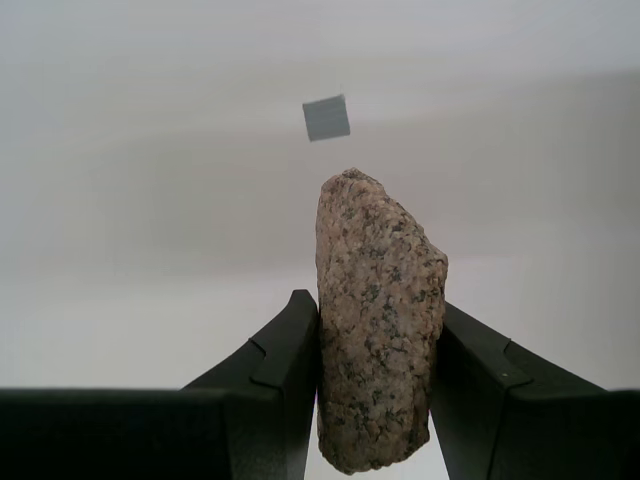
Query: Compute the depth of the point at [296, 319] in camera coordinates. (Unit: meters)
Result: 0.085m
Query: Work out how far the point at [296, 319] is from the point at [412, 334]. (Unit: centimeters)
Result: 2.5cm
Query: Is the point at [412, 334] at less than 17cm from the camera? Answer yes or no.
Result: yes
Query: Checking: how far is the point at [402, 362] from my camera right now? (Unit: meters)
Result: 0.074m
